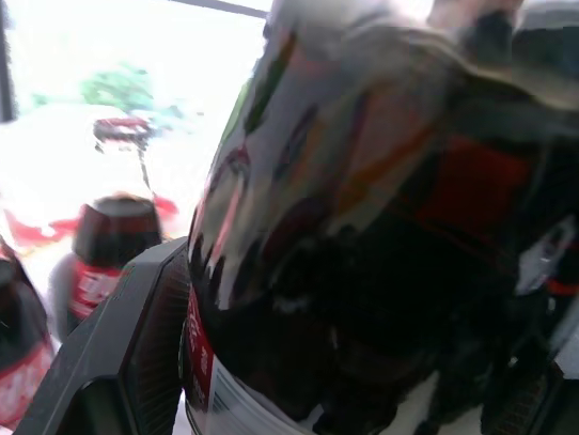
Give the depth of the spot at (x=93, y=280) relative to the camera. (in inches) 8.7 inches
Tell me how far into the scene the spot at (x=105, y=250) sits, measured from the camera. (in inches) 8.6 inches
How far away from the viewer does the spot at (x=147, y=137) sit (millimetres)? 216 millimetres
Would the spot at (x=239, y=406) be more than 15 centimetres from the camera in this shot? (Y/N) N
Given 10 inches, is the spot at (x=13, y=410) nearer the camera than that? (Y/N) Y
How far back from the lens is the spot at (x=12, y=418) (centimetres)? 16.0 centimetres
